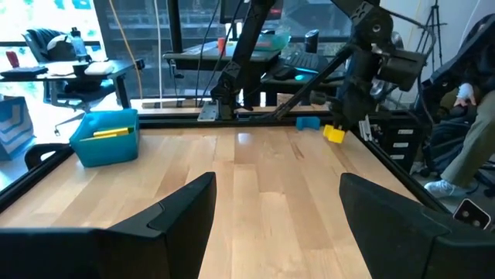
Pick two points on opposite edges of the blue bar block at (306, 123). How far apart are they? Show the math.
True size ≈ 6.6 cm
Endpoints: (296, 123), (319, 123)
Apparent size = 319 - 296 = 23 px
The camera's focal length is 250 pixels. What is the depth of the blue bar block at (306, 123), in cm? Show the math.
Depth = focal length × true size / apparent size = 250 × 6.6 / 23 = 71.7 cm
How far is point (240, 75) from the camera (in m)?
0.669
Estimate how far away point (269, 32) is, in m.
1.150
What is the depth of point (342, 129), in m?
0.628
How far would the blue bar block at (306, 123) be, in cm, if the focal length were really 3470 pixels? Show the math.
Depth = focal length × true size / apparent size = 3470 × 6.6 / 23 = 995.7 cm
